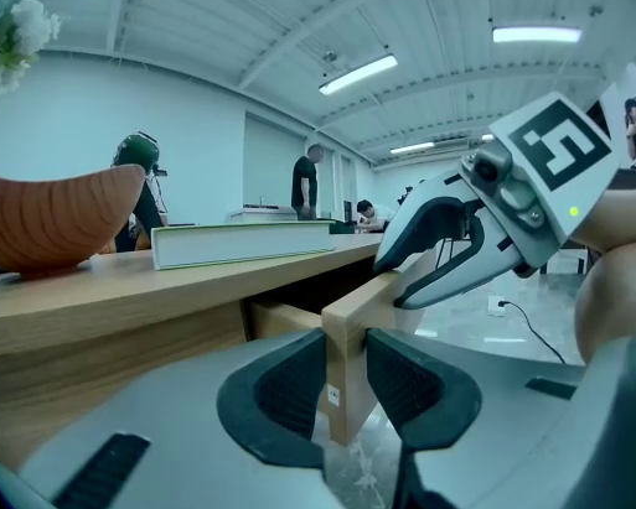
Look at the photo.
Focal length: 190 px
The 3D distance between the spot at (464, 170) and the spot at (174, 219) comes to 2.66 m.
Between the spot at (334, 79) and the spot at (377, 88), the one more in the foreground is the spot at (334, 79).
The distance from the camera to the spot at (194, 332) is 0.12 m.
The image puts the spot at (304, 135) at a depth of 3.53 m.
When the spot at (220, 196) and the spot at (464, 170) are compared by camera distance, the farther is the spot at (220, 196).
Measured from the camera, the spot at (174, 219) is 1.98 m away.
